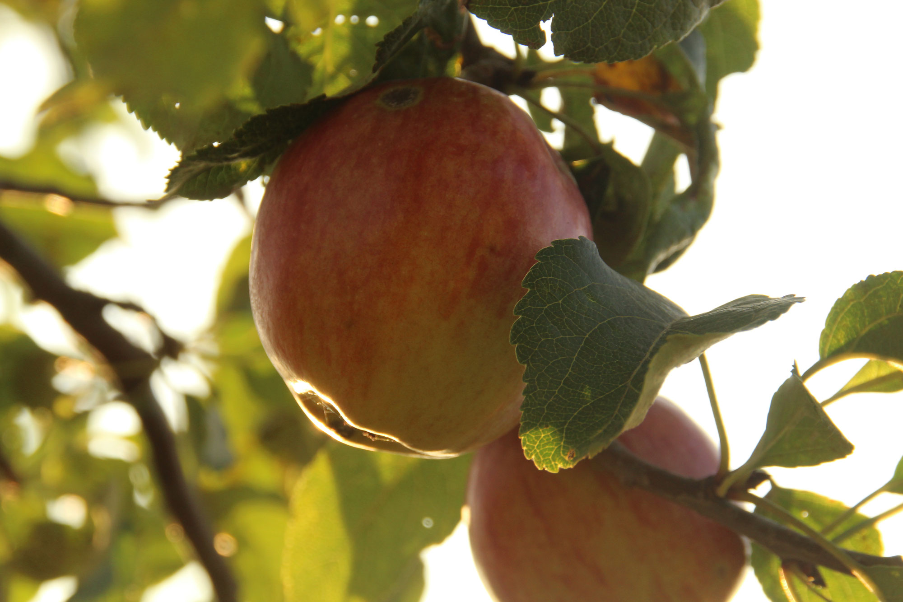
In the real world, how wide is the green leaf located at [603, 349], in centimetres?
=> 3.6 centimetres
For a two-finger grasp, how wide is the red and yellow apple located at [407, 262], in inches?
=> 2.9 inches
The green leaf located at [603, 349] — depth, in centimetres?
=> 22.4 centimetres
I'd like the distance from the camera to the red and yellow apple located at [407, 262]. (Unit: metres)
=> 0.228 metres
